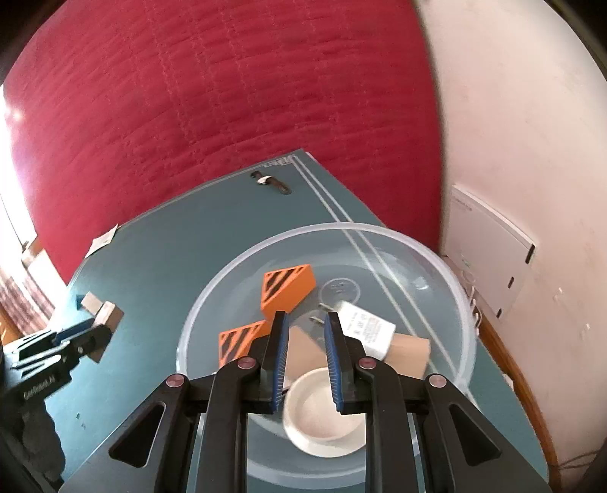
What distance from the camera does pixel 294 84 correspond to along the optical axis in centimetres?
50.3

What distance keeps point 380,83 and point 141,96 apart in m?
0.692

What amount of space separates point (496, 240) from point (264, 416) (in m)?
0.774

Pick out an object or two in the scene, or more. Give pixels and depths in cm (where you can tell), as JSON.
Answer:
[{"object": "white charger", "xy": [364, 328], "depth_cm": 14.9}, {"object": "tan wooden wedge", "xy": [304, 355], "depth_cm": 14.9}, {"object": "pale wall", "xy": [531, 152]}, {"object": "clear plastic bowl", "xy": [448, 288]}, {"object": "white cup", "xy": [323, 413], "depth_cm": 11.6}]

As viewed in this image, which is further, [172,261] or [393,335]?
[172,261]

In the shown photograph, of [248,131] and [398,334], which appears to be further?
[248,131]

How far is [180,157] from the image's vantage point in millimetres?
561

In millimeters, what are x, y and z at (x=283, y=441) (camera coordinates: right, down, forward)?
(-14, 125, 122)

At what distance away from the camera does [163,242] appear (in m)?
0.399

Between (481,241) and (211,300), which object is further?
(481,241)

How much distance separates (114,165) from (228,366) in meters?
0.783

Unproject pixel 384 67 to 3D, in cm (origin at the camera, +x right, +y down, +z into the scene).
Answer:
(23.7, -55.7, 49.1)

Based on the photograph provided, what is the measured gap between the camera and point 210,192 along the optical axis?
0.524m

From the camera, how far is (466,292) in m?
0.778

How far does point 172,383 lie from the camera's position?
0.062 meters

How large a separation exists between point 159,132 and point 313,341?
680 mm

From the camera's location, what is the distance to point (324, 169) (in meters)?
0.450

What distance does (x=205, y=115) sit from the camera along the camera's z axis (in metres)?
0.509
